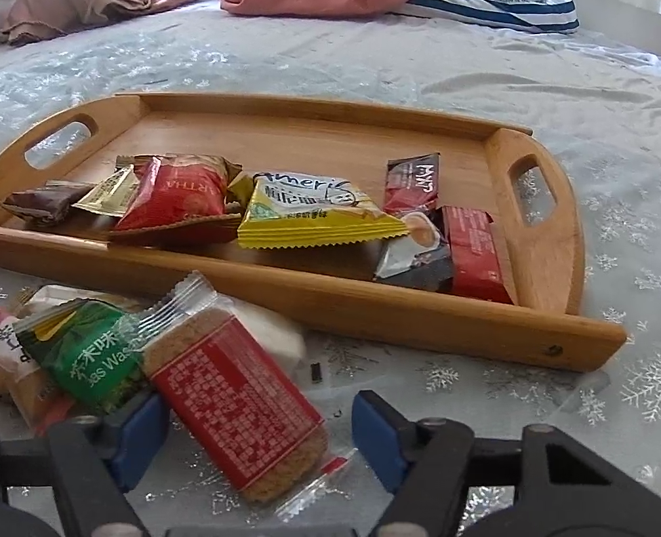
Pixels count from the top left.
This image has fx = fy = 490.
- Estimate the true distance between point (630,146) and point (545,266). Answer in mm. Roughly is fine. Digits only.
= 335
- Depth of point (545,266) from the viewer? Answer in mm. Roughly is fine. Digits only.
= 218
- Point (393,390) — depth? Answer in mm. Roughly is fine. Digits only.
= 181
- Checking: how far is point (282,61) from my camera right now? Answer in mm. Roughly is fine. Digits only.
= 578
- Estimate the true distance between point (454,385) and point (429,188). Answer in mm. Roughly is fine. Digits only.
= 133
